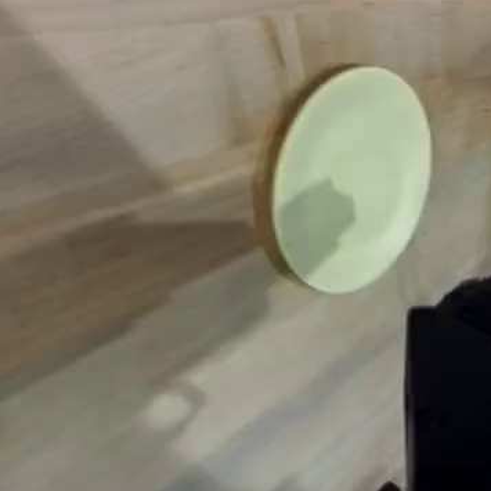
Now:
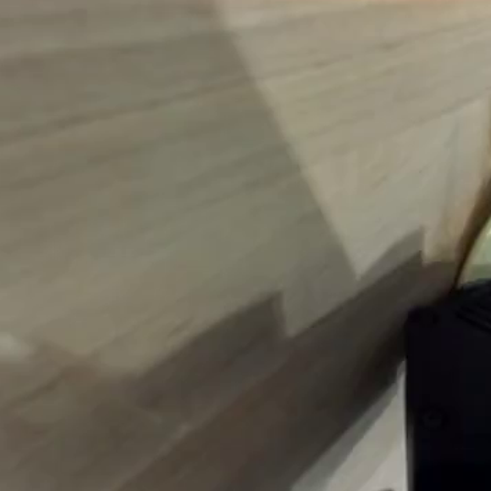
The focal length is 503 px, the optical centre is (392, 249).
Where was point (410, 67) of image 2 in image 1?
out of view
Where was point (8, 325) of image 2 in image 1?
out of view
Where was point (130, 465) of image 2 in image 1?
out of view
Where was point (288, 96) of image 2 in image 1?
out of view
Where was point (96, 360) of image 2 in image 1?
out of view
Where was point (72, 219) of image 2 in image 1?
out of view
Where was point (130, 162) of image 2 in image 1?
out of view
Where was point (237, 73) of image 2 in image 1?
out of view
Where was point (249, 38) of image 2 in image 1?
out of view
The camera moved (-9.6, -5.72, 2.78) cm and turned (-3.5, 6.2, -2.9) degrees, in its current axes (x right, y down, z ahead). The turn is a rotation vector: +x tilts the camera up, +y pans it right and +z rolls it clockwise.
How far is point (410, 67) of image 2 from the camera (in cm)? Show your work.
In image 1: out of view, so can't triangulate
Depth ~ 11.2 cm
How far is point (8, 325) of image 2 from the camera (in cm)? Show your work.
In image 1: out of view, so can't triangulate
Depth ~ 6.1 cm
